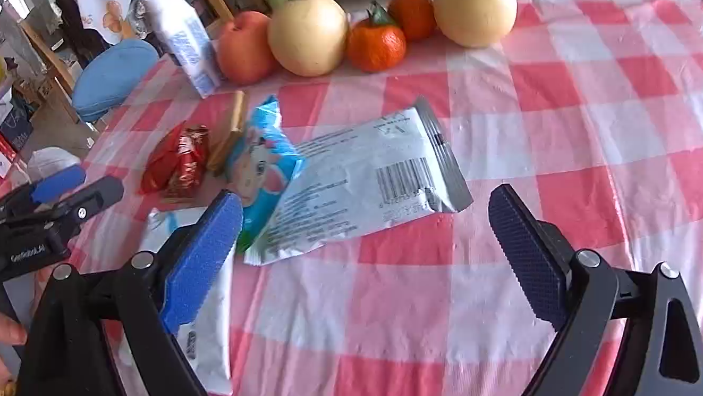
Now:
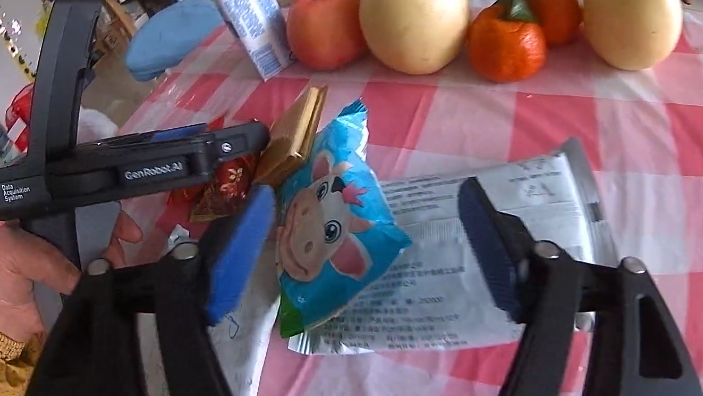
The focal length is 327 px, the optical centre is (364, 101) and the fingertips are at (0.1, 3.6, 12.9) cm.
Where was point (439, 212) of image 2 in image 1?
[329, 153]
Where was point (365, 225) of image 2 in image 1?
[279, 157]
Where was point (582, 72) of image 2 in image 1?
[439, 55]
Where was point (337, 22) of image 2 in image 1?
[253, 47]
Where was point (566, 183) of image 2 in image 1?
[414, 124]
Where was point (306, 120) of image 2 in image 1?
[238, 110]
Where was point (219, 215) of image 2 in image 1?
[182, 198]
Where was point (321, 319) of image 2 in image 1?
[261, 231]
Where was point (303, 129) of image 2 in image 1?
[237, 115]
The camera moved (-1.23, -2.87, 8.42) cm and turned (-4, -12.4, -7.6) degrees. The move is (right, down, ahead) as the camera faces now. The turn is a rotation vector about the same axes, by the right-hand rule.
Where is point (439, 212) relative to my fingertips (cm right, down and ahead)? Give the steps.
Same point in image 1: (329, 153)
Lens distortion: small
Corrected for the turn = (329, 153) rotated by (4, 12.4, 7.6) degrees = (395, 129)
Shift in y = 129 - 212 = -83 px
Pixels from centre = 129 - 101 = 28 px
Depth = (focal length · move down - pixels from centre · move ahead) / shift = (327 · (-2.87) - 28 · 8.42) / (-83) = (-938.49 - 235.76) / (-83) = -1174.25 / (-83) = 14.1 cm
Right of the camera ≈ 3.5 cm
Down from the camera ≈ 5.1 cm
Offset = (right, down, depth) - fingertips = (3.5, 5.1, 14.1) - (0.1, 3.6, 12.9) = (3.4, 1.5, 1.2) cm
Would closing now pinch that exact spot? maybe
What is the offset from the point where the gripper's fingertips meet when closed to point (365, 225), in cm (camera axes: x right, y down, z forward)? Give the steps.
Same point in image 1: (279, 157)
Lens distortion: small
Corrected for the turn = (279, 157) rotated by (4, 12.4, 7.6) degrees = (347, 126)
Shift in y = 126 - 225 = -99 px
Pixels from centre = 126 - 101 = 25 px
Depth = (focal length · move down - pixels from centre · move ahead) / shift = (327 · (-2.87) - 25 · 8.42) / (-99) = (-938.49 - 210.5) / (-99) = -1148.99 / (-99) = 11.6 cm
Right of the camera ≈ 0.0 cm
Down from the camera ≈ 4.7 cm
Offset = (right, down, depth) - fingertips = (0.0, 4.7, 11.6) - (0.1, 3.6, 12.9) = (-0.1, 1.1, -1.3) cm
Would closing now pinch that exact spot? yes
